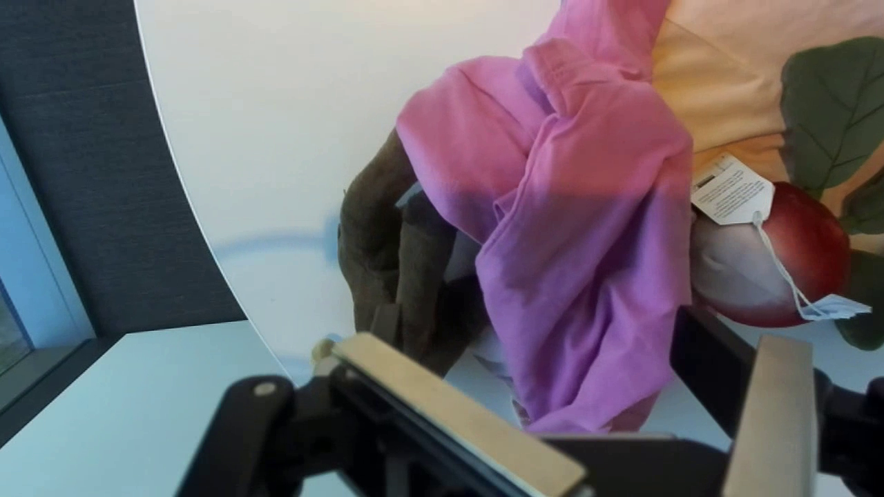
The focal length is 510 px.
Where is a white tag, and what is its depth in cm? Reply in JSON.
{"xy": [735, 192], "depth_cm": 26.7}
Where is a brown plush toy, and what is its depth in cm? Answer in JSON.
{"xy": [369, 235], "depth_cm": 27.0}
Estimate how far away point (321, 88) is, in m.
0.29
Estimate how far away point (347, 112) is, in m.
0.29
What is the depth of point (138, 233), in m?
1.39
